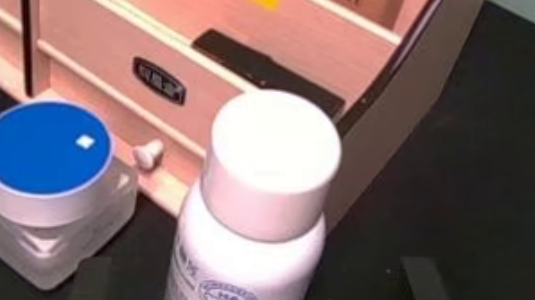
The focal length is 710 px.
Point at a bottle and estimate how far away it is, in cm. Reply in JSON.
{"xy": [250, 229], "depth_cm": 18.7}
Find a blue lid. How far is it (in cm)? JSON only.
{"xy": [45, 148], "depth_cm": 29.0}
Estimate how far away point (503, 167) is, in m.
0.400
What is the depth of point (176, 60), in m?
0.300
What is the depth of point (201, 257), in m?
0.198
